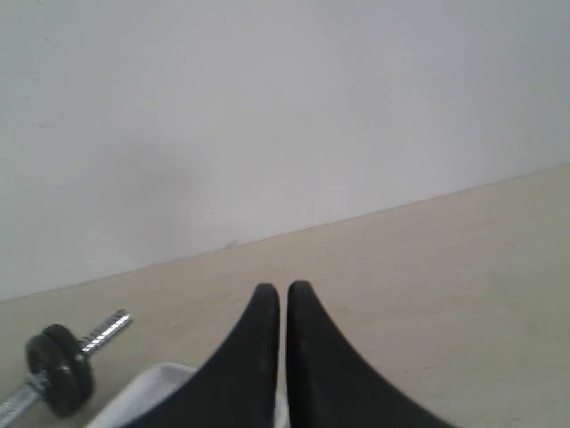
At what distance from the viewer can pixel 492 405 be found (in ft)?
1.09

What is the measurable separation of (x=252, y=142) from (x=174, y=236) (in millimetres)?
212

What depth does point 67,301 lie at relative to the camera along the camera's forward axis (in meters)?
0.74

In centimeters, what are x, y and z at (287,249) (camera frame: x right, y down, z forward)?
(0.5, 8.3, 66.9)

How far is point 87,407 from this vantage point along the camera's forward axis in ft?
1.55

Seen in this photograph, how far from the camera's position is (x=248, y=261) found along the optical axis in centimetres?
67.2

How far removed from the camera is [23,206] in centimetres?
71.2

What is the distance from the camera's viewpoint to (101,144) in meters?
0.66

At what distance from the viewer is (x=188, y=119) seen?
0.63m

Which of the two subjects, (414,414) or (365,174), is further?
(365,174)

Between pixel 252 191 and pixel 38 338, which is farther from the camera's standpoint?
pixel 252 191

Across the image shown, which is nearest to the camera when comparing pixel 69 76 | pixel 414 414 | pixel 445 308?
pixel 414 414

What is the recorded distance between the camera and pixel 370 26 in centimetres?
55.6

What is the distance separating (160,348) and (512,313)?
15.32 inches

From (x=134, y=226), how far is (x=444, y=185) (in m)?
0.48

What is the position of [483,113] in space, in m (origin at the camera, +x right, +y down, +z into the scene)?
(0.266, -0.108, 0.590)

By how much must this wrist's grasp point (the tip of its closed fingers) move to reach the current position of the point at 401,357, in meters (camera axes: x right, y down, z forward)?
(0.108, 0.117, 0.285)

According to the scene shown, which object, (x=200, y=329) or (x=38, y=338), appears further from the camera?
(x=200, y=329)

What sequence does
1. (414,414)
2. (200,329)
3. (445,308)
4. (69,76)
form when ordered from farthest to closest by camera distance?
(69,76), (200,329), (445,308), (414,414)

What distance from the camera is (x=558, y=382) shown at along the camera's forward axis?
1.096 ft

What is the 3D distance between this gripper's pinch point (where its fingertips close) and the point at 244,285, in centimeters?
50.0

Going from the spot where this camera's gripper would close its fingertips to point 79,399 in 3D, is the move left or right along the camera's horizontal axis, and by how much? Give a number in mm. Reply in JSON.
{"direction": "left", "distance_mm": 199}

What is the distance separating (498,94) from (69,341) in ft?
1.91

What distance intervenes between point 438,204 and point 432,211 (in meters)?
0.02

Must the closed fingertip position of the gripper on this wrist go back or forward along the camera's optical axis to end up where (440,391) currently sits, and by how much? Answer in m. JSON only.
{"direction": "forward", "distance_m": 0.238}

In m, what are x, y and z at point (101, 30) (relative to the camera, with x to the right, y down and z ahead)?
(-0.242, -0.217, 0.588)

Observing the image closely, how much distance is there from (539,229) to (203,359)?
1.361 ft
